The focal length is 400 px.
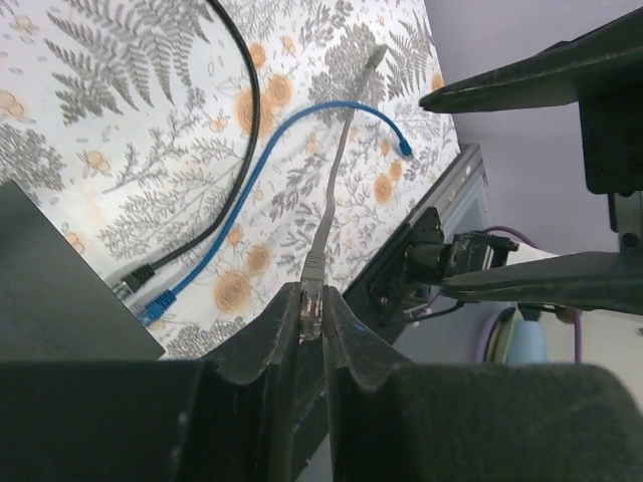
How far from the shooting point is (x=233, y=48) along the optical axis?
35.7cm

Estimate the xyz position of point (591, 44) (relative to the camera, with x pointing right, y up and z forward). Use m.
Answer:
(0.074, 0.053, 0.104)

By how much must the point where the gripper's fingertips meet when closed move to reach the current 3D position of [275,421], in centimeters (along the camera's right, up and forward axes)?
(-0.5, -1.3, -8.0)

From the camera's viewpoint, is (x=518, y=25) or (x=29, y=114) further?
(x=518, y=25)

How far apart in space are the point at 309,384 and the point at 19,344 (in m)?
0.300

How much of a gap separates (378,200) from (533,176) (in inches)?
14.08

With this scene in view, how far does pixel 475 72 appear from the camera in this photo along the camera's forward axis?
633mm

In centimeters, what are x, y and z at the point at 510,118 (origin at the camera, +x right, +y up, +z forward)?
(33.1, 21.1, 65.6)

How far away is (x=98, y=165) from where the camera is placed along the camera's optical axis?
28.6 centimetres

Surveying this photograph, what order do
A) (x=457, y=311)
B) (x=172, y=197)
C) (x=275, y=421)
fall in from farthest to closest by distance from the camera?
(x=457, y=311) > (x=172, y=197) > (x=275, y=421)

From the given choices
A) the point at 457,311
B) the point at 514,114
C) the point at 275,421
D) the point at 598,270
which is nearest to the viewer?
the point at 275,421

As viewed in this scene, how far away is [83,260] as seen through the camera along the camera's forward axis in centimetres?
26.2

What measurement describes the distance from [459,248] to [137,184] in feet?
1.230

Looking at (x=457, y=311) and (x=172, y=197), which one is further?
(x=457, y=311)

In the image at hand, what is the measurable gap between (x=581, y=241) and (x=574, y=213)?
2.60 inches

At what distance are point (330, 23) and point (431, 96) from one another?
0.379 metres

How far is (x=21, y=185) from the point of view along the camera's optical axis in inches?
10.00

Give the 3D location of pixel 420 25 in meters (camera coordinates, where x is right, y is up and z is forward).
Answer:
(0.155, 0.319, 0.568)

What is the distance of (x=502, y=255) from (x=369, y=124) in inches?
9.04

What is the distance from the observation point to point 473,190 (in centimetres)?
73.1

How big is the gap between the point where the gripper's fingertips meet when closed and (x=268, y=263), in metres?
0.259

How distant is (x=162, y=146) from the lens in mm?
318

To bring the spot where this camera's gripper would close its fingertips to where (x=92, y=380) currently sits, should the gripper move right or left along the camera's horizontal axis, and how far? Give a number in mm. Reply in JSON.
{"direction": "left", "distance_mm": 17}

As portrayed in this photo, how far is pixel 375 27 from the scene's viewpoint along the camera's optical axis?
1.629 ft

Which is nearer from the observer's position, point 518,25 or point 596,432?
point 596,432

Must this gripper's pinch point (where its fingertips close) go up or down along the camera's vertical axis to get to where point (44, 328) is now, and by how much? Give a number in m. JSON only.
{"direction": "down", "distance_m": 0.036}

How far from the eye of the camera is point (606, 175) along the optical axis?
15.1 centimetres
